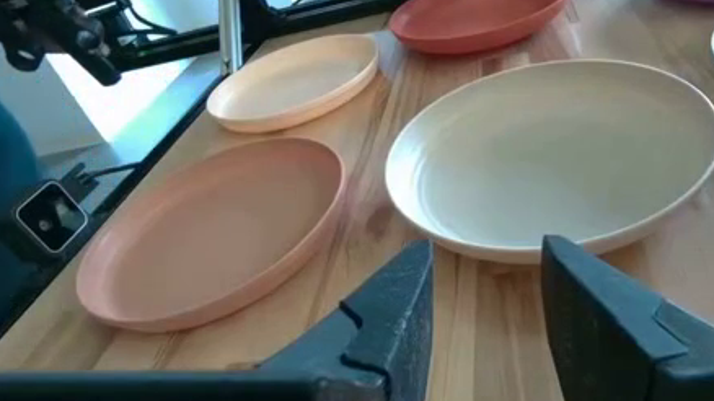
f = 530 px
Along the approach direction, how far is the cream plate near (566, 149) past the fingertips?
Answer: About 24.6cm.
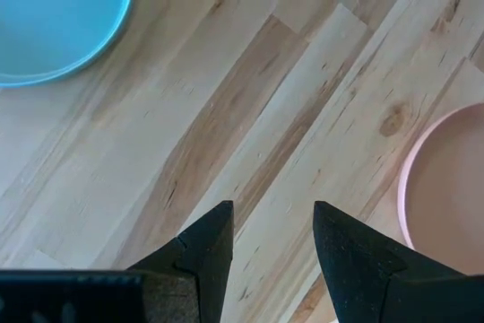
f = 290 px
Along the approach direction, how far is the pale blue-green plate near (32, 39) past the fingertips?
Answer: About 14.9cm.
